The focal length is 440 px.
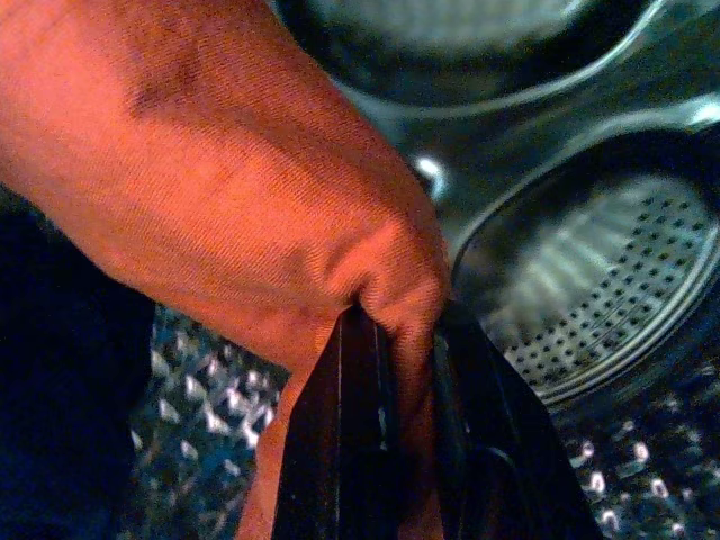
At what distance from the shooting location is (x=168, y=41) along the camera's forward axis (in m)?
0.09

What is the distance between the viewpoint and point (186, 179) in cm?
9.3

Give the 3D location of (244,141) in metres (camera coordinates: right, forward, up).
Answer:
(-0.024, 0.092, 0.027)

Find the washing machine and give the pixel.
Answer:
(585, 282)

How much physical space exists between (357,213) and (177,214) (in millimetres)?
40

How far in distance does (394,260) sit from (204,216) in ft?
0.14

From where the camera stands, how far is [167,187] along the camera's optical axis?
9.4 cm

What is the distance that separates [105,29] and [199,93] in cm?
2.4

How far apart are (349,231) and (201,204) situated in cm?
3.2

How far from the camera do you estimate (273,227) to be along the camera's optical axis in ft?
0.29

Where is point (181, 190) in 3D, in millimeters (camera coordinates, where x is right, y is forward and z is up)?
(-38, 94, 17)

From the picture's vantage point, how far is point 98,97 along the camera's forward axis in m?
0.09

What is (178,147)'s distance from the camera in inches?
3.62

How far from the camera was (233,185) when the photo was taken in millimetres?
91

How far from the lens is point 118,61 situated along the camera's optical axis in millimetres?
91
